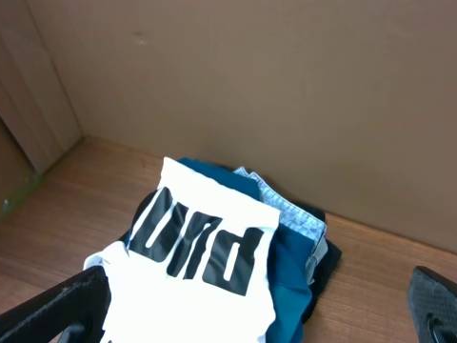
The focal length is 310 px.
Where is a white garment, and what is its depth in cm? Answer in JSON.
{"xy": [167, 309], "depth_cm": 31.4}
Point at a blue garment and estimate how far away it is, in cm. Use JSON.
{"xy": [291, 247], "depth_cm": 39.6}
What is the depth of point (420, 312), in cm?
8.8
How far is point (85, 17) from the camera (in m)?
0.407
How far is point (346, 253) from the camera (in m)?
0.505
